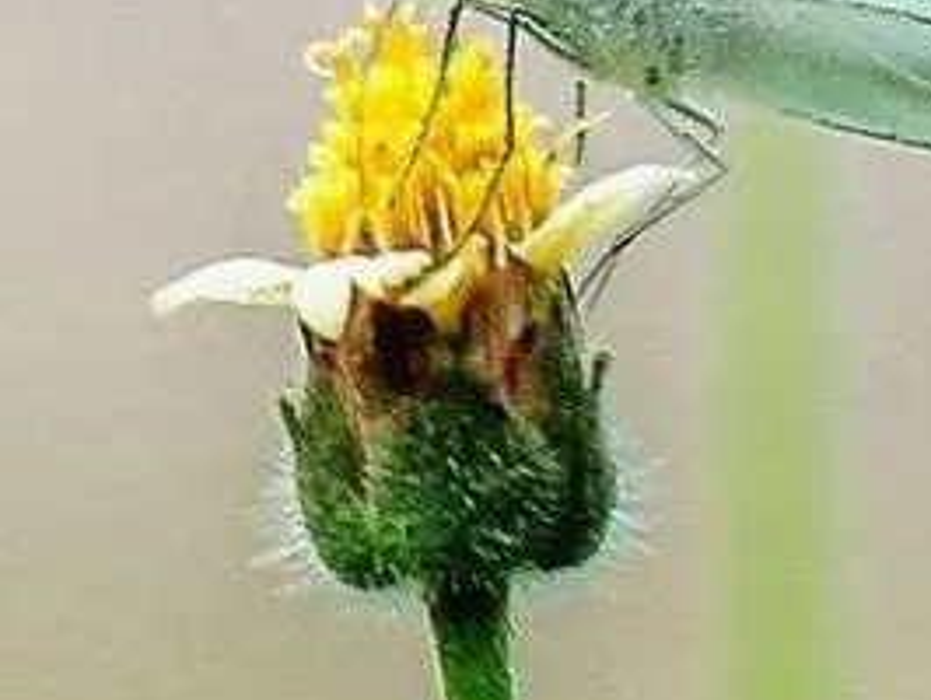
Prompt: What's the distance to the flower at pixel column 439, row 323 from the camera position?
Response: 13.3cm

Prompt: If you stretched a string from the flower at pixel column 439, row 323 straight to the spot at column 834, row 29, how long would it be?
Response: 2.3cm

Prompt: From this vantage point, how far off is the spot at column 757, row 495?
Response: 17.2cm

